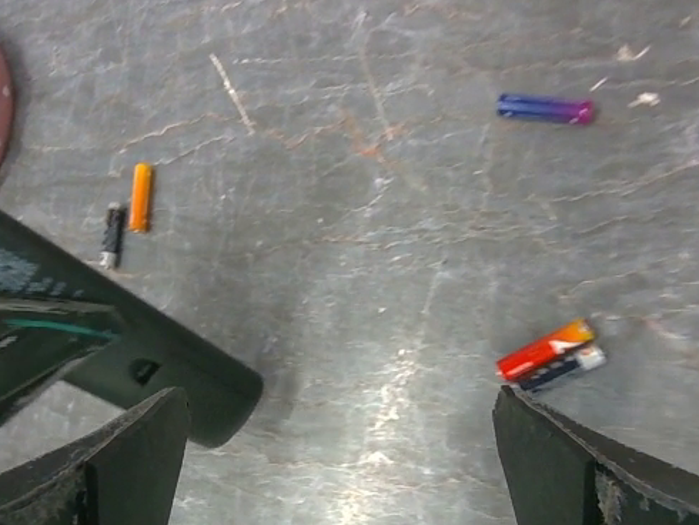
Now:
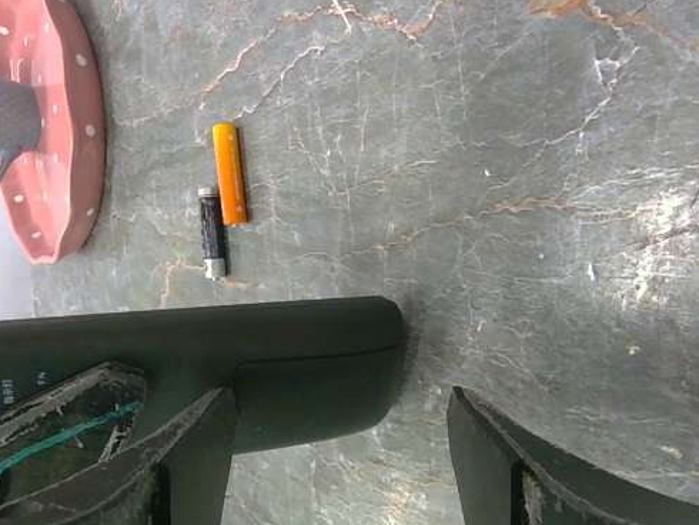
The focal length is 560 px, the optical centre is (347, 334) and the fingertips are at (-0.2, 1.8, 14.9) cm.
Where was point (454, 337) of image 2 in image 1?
[288, 307]
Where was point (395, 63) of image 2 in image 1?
[277, 157]
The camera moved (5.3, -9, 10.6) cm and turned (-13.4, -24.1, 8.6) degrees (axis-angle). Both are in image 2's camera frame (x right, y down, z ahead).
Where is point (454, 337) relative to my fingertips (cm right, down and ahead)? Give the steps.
Same point in image 1: (288, 307)
Lens distortion: small
Corrected for the turn = (288, 307) rotated by (13.4, 24.1, -8.6) degrees = (518, 157)
Disparity in y = 157 - 337 = -180 px
Pixels from centre = 157 - 334 = -177 px
Depth = (focal length * move down - pixels from centre * move ahead) / disparity = (560 * (-9) - (-177) * 10.6) / (-180) = (-5040 - (-1876.2)) / (-180) = -3163.8 / (-180) = 17.6 cm
Right of the camera = (x - centre x) * depth / focal length = (454 - 347) * 17.6 / 560 = 3.4 cm
Down from the camera = (y - centre y) * depth / focal length = (337 - 334) * 17.6 / 560 = 0.1 cm
Offset = (right, down, depth) - fingertips = (3.4, 0.1, 17.6) - (-0.2, 1.8, 14.9) = (3.6, -1.7, 2.7) cm
Is that point where the fingertips would close? no
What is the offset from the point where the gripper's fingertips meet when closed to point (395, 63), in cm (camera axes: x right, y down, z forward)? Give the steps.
Same point in image 1: (277, 157)
Lens distortion: small
Corrected for the turn = (277, 157) rotated by (13.4, 24.1, -8.6) degrees = (482, -15)
Disparity in x = 482 - 395 = 87 px
Pixels from centre = 482 - 347 = 135 px
Depth = (focal length * move right - pixels from centre * move ahead) / disparity = (560 * 5.3 - 135 * 10.6) / 87 = (2968 - 1431) / 87 = 1537 / 87 = 17.7 cm
Right of the camera = (x - centre x) * depth / focal length = (395 - 347) * 17.7 / 560 = 1.5 cm
Down from the camera = (y - centre y) * depth / focal length = (63 - 334) * 17.7 / 560 = -8.6 cm
Offset = (right, down, depth) - fingertips = (1.5, -8.6, 17.7) - (-0.2, 1.8, 14.9) = (1.7, -10.4, 2.8) cm
Is that point where the fingertips would close? no
